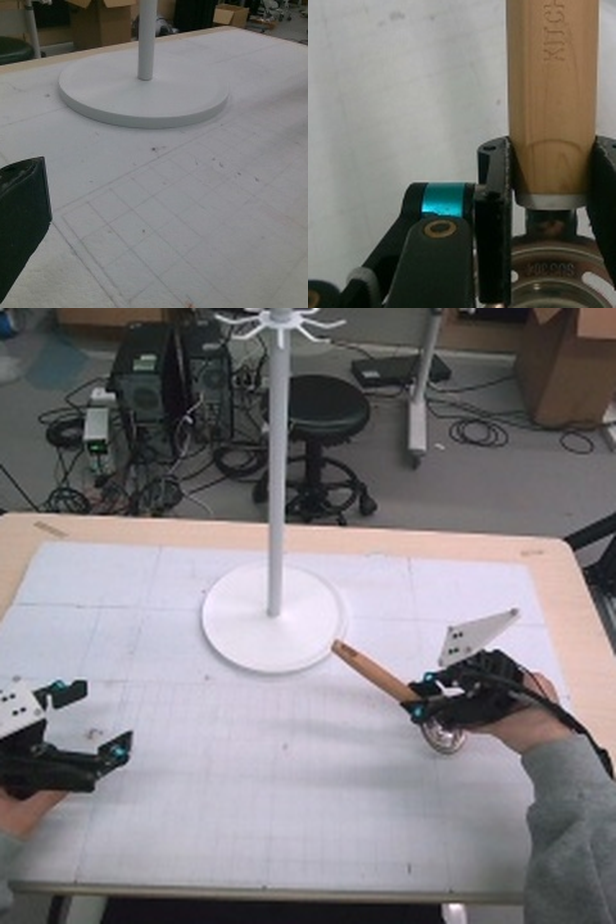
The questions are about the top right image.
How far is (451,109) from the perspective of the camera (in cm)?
19.2

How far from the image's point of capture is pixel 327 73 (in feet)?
0.700

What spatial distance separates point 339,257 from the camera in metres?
0.169

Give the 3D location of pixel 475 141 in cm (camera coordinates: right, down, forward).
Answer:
(0.7, -0.6, 18.3)

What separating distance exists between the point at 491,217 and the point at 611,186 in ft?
0.098

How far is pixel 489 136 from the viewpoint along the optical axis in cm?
18.3

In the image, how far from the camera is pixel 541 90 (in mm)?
96

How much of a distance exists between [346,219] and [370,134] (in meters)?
0.043

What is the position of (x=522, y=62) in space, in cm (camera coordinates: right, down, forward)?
(1.6, -2.4, 9.7)

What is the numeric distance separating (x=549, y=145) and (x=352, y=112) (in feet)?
0.430

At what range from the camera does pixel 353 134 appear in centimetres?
19.4

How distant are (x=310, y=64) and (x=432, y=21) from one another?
7.1cm

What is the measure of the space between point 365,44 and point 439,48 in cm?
4.2

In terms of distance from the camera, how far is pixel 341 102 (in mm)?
204

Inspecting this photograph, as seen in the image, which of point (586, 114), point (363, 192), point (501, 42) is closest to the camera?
point (586, 114)

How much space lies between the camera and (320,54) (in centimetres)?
21.9

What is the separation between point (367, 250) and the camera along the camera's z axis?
169 millimetres

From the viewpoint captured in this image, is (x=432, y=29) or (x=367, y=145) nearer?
(x=367, y=145)

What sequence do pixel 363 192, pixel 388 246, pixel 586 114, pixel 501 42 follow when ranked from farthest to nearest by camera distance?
pixel 501 42 → pixel 363 192 → pixel 586 114 → pixel 388 246

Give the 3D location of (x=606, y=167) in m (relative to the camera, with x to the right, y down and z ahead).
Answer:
(0.035, 0.003, 0.086)

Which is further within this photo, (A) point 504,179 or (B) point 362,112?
(B) point 362,112

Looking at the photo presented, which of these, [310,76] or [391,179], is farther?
[310,76]

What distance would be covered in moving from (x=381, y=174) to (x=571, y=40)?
4.64 inches
